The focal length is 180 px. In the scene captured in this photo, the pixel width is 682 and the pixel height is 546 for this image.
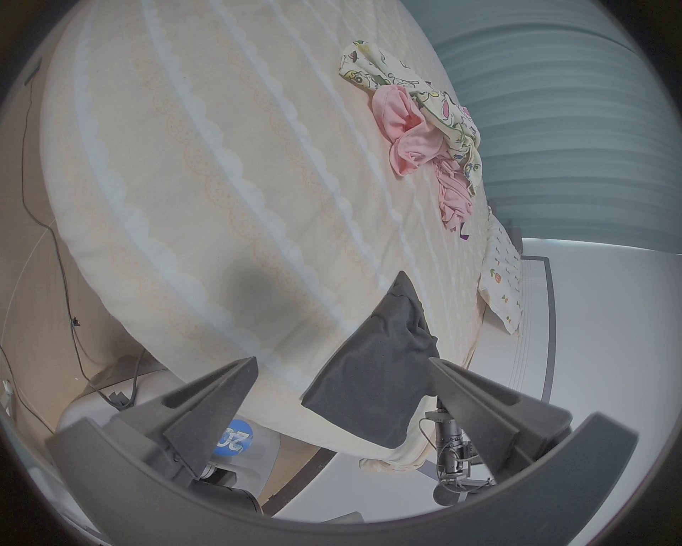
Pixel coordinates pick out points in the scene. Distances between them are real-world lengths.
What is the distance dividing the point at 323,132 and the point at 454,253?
442 millimetres

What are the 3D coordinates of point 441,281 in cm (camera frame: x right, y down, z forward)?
(23.3, 1.9, 39.4)

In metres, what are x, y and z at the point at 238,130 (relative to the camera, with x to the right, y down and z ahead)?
(-0.080, -0.112, 0.110)

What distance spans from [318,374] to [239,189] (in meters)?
0.19

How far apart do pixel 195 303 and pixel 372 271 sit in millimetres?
185

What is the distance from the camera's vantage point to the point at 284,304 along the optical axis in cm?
15.1

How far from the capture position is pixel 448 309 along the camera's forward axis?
17.72 inches

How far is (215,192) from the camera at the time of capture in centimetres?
10.7

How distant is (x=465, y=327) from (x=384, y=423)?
60.2cm

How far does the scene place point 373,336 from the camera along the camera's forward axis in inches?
7.82

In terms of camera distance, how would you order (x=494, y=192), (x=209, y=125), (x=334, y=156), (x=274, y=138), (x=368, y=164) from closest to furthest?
(x=209, y=125) → (x=274, y=138) → (x=334, y=156) → (x=368, y=164) → (x=494, y=192)

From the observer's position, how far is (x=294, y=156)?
0.476 feet

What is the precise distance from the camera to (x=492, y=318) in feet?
2.75

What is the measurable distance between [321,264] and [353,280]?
0.154 feet

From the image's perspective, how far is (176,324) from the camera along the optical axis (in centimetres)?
9.7

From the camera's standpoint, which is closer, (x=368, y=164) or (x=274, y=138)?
(x=274, y=138)

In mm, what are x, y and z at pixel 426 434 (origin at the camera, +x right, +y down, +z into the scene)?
(322, 602, 511)

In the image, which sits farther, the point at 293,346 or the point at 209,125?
the point at 293,346

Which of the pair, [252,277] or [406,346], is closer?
[252,277]

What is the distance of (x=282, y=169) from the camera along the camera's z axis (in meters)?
0.14

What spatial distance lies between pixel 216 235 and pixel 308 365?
0.14m

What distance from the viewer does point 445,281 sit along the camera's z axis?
0.41 metres

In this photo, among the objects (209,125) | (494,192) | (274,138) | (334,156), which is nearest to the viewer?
(209,125)
